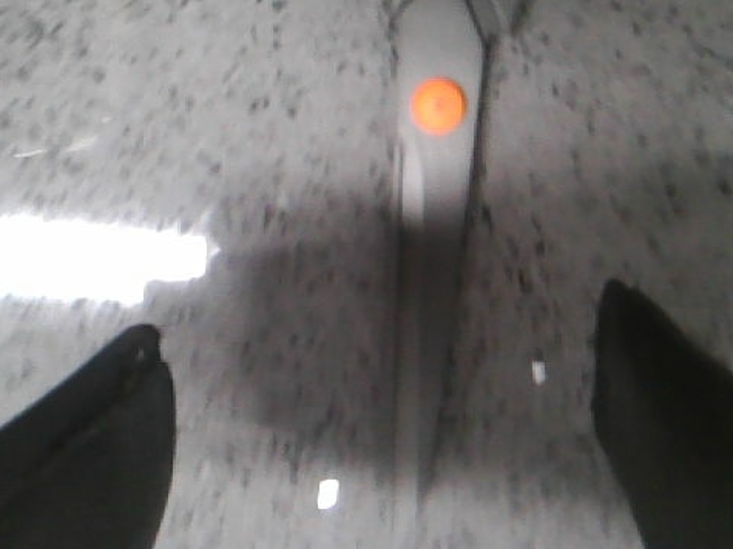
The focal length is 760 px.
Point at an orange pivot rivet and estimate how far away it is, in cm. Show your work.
Position in the image: (437, 99)
Endpoints: (439, 77), (439, 134)
Span in the image = 134 - 77 = 57 px
Actual span ~ 1.0 cm
Depth = focal length * actual span / span in the image = 760 * 1.0 / 57 = 13.3 cm
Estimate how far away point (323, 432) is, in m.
0.148
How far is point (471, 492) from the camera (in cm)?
14.8
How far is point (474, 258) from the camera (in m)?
0.145
